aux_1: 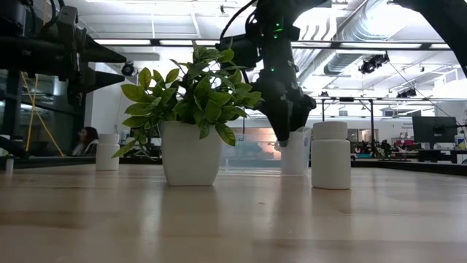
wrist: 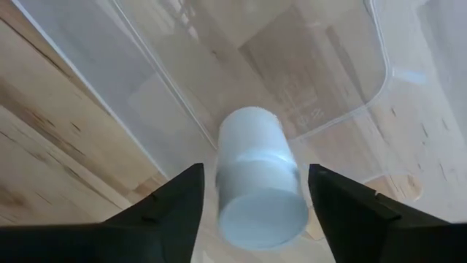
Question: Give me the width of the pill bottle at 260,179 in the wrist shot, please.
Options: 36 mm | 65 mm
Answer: 36 mm

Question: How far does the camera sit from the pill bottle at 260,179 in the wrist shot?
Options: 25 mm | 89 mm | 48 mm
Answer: 89 mm

